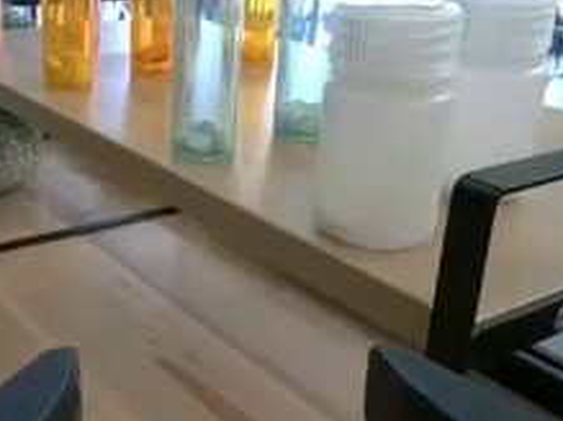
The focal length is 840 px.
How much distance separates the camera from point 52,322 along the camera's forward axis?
46.5cm

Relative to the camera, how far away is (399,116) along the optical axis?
21.3 cm

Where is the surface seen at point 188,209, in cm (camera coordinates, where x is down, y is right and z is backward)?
(0.0, -3.1, -26.6)

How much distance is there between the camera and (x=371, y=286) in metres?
0.212

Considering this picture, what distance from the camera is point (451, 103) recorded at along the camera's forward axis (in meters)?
0.221

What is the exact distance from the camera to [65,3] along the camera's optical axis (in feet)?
1.168

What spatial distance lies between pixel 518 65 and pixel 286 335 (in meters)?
0.262

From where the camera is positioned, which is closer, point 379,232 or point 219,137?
point 379,232

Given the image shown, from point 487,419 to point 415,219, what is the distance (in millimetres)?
142

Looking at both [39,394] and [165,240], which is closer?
[39,394]

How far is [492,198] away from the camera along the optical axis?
0.176 meters

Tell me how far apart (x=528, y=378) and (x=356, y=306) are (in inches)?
10.67

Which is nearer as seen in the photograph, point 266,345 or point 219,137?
point 219,137

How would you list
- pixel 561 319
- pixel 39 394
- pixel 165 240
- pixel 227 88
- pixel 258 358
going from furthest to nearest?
pixel 165 240 > pixel 258 358 > pixel 227 88 > pixel 561 319 > pixel 39 394

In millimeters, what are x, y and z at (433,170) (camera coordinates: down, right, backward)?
(-10, 38, -223)

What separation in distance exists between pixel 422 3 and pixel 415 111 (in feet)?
0.085

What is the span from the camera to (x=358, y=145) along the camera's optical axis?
218 mm

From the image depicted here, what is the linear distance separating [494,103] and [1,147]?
17.97 inches

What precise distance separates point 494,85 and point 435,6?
4.7cm

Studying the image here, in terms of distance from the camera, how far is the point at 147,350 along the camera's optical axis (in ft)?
1.462

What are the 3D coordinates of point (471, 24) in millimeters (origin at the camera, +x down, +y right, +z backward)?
(-53, 53, -249)

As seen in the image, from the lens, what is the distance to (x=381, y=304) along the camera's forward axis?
210mm

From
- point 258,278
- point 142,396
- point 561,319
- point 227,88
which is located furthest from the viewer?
point 258,278
